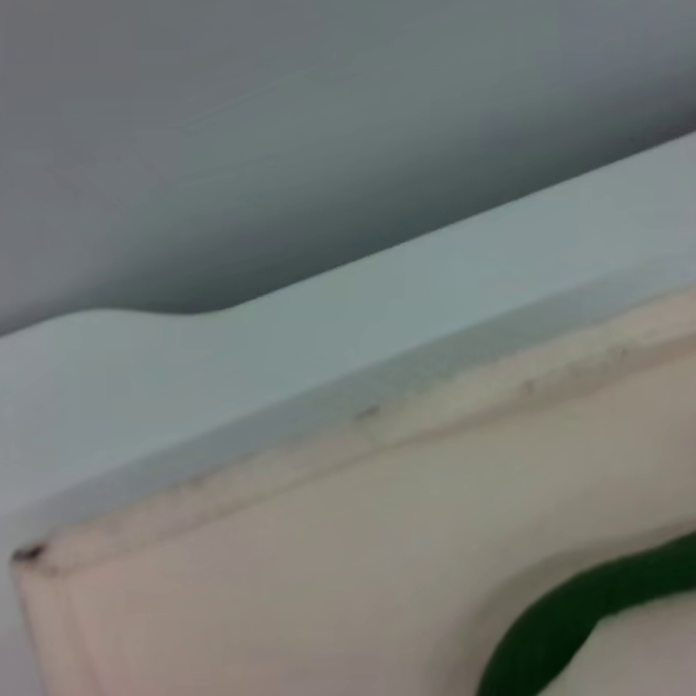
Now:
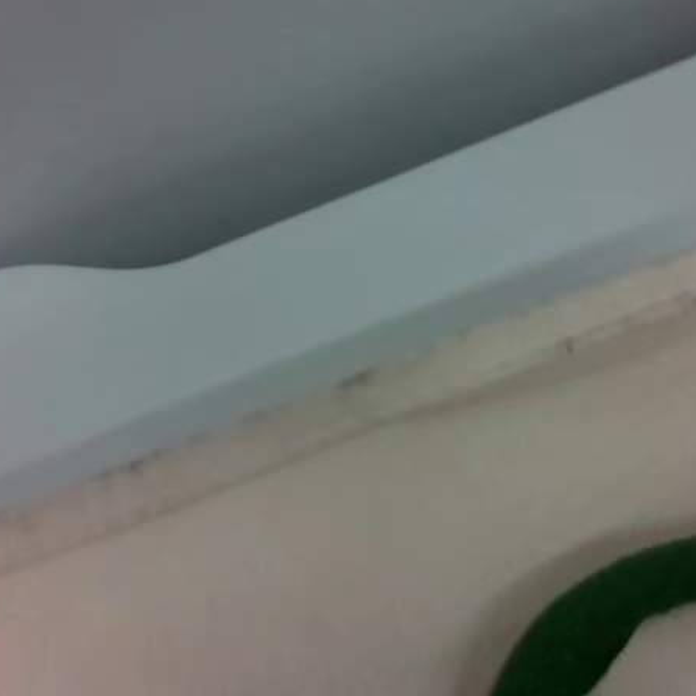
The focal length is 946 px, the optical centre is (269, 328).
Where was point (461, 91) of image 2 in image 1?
[457, 172]
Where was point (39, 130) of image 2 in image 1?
[110, 203]
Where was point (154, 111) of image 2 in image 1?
[203, 188]
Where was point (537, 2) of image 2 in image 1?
[522, 103]
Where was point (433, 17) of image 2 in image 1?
[436, 116]
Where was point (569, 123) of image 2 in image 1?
[547, 204]
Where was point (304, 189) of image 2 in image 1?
[322, 251]
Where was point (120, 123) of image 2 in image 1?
[175, 198]
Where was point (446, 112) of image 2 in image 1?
[444, 190]
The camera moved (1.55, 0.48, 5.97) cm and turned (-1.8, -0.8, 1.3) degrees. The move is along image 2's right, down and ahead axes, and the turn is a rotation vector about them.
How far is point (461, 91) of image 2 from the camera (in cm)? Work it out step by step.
In image 1: (457, 172)
Lens distortion: small
Without the rotation = (457, 172) rotated by (1.8, 0.8, -1.3) degrees = (468, 136)
Parallax in y = 136 - 91 = 45 px
Pixels from centre = 136 - 328 = -192 px
Depth = (focal length * move down - pixels from centre * move ahead) / parallax = (946 * 0.48 - (-192) * 5.97) / 45 = (454.08 - (-1146.24)) / 45 = 1600.32 / 45 = 35.6 cm
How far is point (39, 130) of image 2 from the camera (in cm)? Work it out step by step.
In image 1: (110, 203)
Lens distortion: small
Without the rotation = (110, 203) rotated by (1.8, 0.8, -1.3) degrees = (120, 176)
Parallax in x = 120 - 39 = 81 px
Pixels from centre = 120 - 269 = -149 px
Depth = (focal length * move right - pixels from centre * move ahead) / parallax = (946 * 1.55 - (-149) * 5.97) / 81 = (1466.3 - (-889.53)) / 81 = 2355.83 / 81 = 29.1 cm
